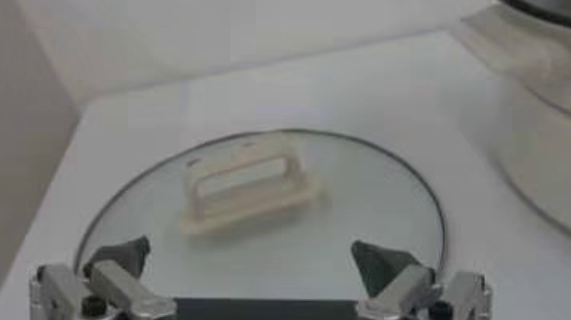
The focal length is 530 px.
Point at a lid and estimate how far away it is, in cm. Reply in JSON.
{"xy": [253, 208], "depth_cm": 38.9}
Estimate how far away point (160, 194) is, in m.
0.471
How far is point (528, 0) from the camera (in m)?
0.313
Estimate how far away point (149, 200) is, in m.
0.465
